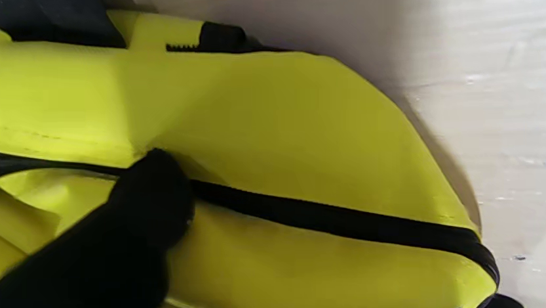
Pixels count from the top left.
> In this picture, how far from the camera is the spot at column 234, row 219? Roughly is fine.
Approximately 11 centimeters
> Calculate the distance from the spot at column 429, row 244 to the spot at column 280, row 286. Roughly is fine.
Approximately 5 centimeters
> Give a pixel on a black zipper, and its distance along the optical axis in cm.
column 334, row 217, 11 centimeters
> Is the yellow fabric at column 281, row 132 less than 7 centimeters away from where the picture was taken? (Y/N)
N
